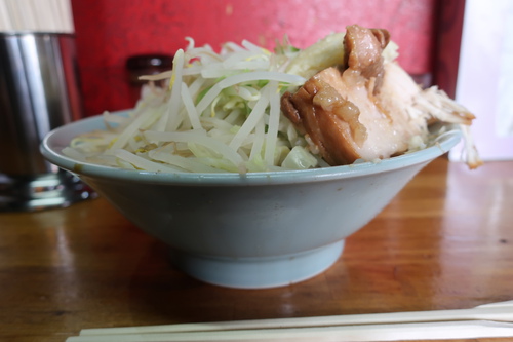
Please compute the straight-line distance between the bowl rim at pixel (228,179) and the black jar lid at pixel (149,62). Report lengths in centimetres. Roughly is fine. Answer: approx. 43 cm
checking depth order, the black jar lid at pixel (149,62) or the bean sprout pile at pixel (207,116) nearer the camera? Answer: the bean sprout pile
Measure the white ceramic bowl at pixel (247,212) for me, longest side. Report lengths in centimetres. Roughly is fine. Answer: approx. 20 cm
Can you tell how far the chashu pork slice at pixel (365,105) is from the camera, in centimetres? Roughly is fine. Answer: approx. 28 cm
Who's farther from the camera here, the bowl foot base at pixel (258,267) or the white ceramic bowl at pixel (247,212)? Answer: the bowl foot base
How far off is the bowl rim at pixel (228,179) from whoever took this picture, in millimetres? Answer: approx. 225 mm
